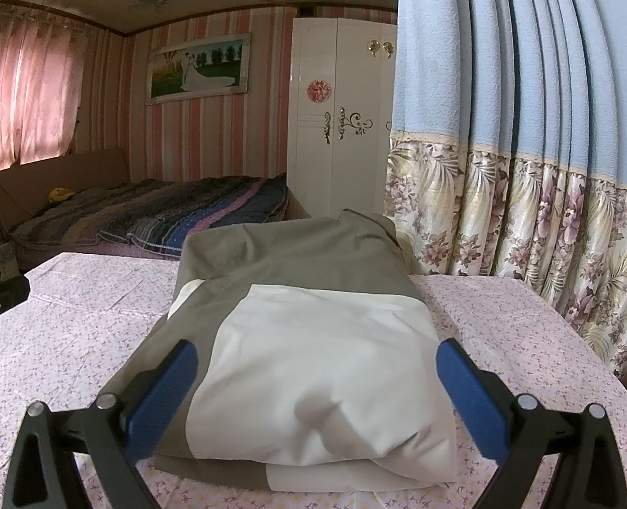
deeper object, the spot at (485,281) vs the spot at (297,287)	The spot at (485,281).
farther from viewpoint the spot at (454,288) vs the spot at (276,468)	The spot at (454,288).
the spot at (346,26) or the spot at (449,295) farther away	The spot at (346,26).
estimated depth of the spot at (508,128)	39.4 cm.
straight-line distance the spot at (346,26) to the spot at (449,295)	264.3 cm.
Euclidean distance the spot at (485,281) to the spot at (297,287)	36.1 cm.
